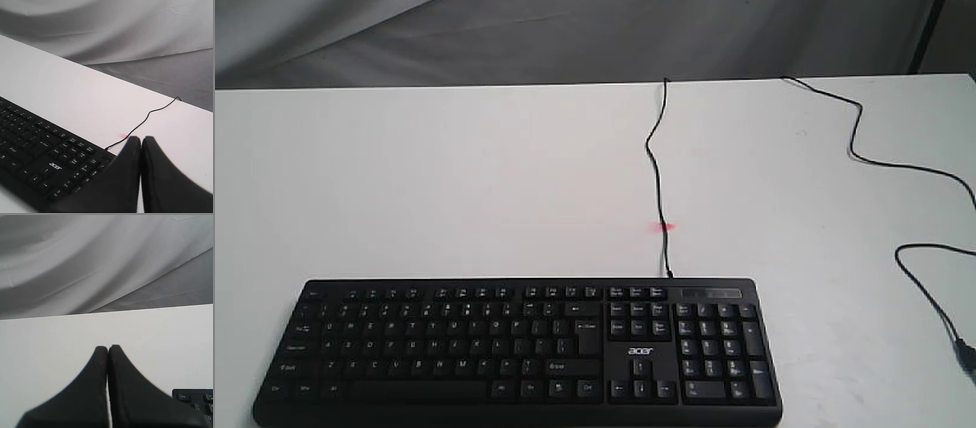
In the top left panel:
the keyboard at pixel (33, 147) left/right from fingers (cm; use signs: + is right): -17.2
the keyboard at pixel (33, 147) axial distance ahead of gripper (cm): 22.6
